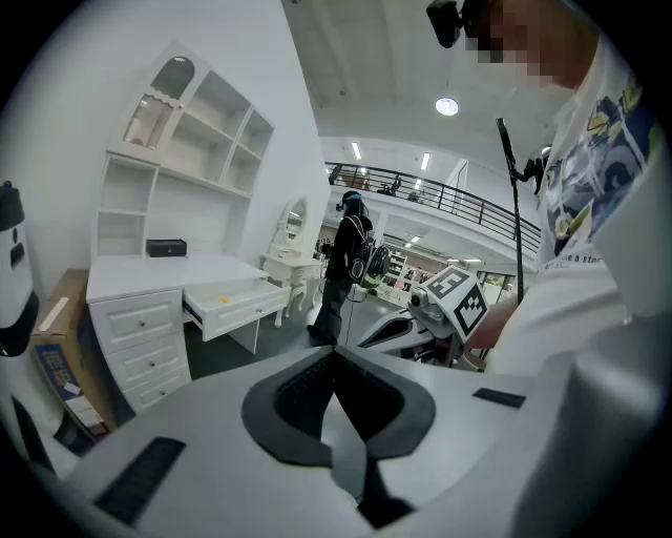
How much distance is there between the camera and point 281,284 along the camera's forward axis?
1638 millimetres

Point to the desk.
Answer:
(137, 274)

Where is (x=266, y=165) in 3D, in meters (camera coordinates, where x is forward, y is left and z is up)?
(1.194, 0.601, 0.921)

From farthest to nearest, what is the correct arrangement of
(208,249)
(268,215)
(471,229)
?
(471,229), (268,215), (208,249)

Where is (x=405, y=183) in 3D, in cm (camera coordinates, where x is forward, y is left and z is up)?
(394.3, -202.8, 243.8)

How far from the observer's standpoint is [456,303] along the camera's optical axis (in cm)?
17.7

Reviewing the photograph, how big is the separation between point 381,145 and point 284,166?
4.566m

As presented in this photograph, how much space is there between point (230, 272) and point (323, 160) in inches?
81.79

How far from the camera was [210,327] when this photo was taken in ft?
1.567

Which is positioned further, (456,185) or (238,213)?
(456,185)

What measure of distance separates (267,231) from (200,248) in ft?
2.387

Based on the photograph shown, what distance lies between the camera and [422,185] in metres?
3.740

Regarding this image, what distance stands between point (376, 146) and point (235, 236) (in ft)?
17.873

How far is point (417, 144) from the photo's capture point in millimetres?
3616

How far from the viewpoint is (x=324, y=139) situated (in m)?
4.418

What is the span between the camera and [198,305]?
18.55 inches

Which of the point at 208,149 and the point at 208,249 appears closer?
the point at 208,149

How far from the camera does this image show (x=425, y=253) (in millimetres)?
5479

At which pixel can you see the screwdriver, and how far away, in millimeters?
[222,298], 741 millimeters
